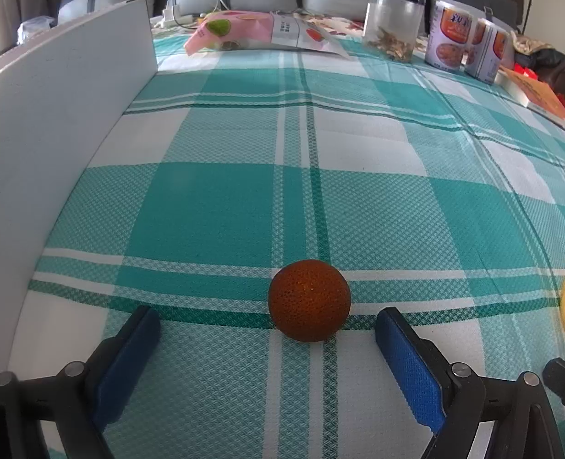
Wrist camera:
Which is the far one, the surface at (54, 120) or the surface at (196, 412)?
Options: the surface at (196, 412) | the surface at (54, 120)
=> the surface at (54, 120)
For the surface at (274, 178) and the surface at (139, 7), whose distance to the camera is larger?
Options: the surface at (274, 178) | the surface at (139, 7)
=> the surface at (139, 7)
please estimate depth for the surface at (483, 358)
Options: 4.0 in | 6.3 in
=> 4.0 in
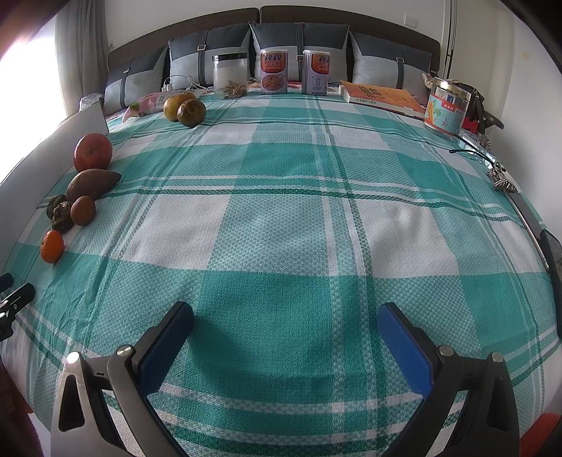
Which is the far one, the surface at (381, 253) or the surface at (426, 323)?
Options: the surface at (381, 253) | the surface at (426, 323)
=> the surface at (381, 253)
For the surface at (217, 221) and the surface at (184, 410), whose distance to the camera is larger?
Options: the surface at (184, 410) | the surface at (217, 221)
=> the surface at (217, 221)
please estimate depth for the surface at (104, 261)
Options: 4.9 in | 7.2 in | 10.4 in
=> 4.9 in
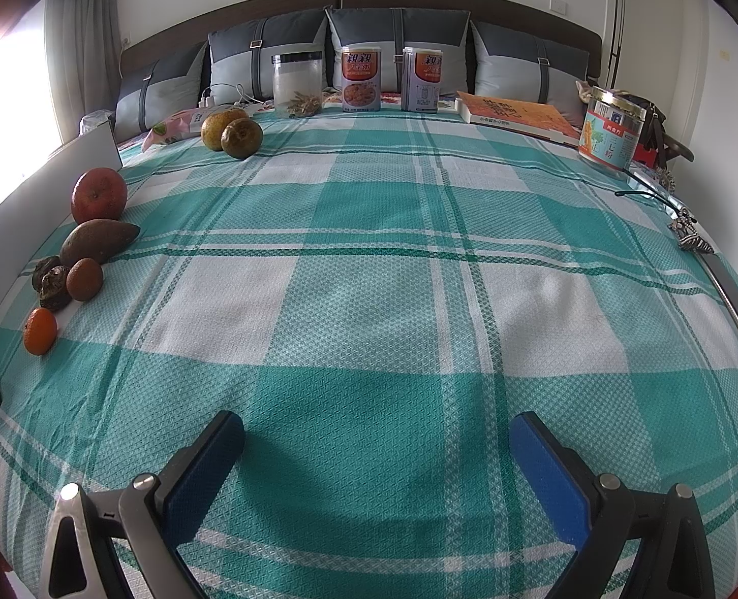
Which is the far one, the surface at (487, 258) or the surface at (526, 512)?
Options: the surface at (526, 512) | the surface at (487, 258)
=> the surface at (487, 258)
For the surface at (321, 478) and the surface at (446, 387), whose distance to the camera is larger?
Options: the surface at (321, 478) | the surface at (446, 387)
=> the surface at (446, 387)
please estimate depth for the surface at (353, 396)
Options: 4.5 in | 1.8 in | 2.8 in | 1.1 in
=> 4.5 in
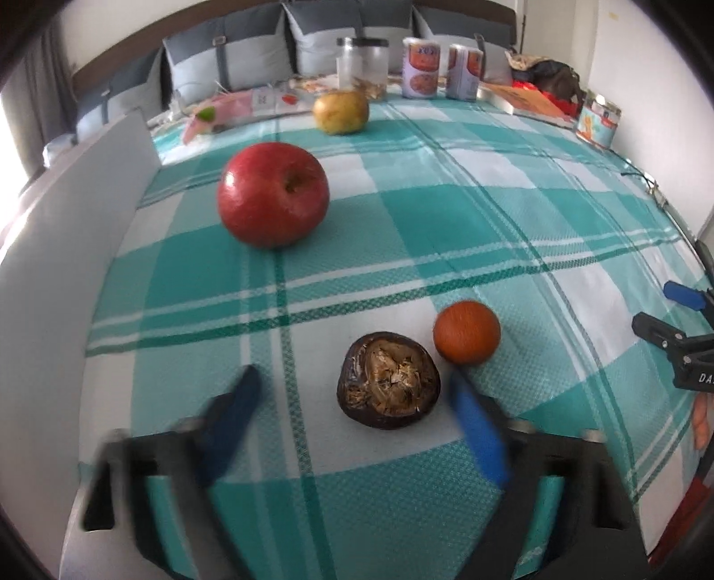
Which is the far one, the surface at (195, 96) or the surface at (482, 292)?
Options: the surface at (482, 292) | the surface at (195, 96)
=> the surface at (195, 96)
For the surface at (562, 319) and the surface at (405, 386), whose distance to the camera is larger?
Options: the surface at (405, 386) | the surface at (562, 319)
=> the surface at (562, 319)
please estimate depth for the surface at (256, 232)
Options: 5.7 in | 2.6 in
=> 5.7 in
